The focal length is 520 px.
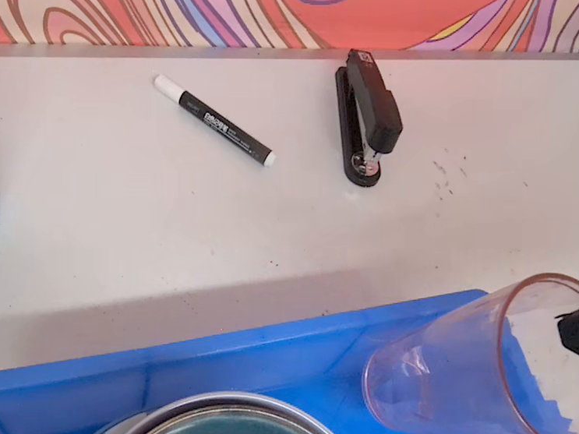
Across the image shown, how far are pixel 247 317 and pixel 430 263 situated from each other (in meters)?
0.20

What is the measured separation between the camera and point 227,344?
0.31m

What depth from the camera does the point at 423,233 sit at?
0.55 m

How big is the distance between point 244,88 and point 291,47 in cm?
11.7

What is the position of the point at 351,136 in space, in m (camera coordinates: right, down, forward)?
(0.059, -0.073, 0.583)

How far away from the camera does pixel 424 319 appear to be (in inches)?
14.91

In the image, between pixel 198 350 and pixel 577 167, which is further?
pixel 577 167

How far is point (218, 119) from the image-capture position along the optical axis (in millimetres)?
535

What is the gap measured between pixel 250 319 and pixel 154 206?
0.434 ft

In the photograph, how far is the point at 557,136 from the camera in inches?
27.60

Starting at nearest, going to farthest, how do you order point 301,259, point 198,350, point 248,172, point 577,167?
point 198,350, point 301,259, point 248,172, point 577,167

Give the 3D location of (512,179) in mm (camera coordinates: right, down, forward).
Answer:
(236, -31, 635)

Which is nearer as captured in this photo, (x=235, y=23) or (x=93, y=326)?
(x=93, y=326)

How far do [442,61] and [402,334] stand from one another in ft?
1.42

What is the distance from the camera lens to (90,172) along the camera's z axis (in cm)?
47.2

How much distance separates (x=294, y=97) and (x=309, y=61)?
6.2 cm

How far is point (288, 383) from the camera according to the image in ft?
1.32

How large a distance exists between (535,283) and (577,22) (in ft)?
2.07

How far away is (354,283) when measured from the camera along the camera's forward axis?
493mm

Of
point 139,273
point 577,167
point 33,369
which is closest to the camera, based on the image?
point 33,369

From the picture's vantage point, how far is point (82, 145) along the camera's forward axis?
486 millimetres

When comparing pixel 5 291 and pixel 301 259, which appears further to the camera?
pixel 301 259

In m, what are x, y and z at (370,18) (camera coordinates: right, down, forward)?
(0.088, -0.214, 0.692)
